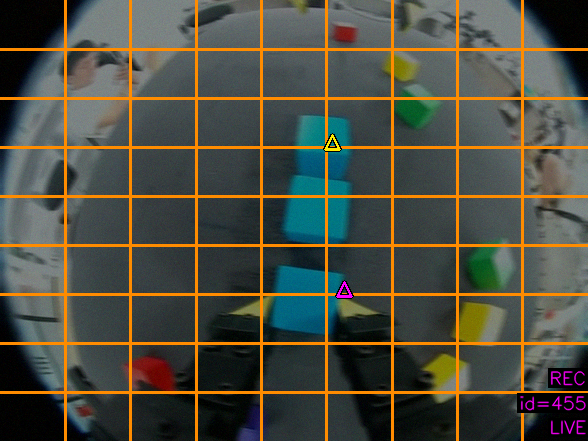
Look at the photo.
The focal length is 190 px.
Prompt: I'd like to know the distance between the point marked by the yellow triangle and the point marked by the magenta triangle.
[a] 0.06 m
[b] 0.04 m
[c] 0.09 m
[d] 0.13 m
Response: c

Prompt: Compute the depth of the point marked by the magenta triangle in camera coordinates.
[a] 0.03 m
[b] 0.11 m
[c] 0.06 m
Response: b

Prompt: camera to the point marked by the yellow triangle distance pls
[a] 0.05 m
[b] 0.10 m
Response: b

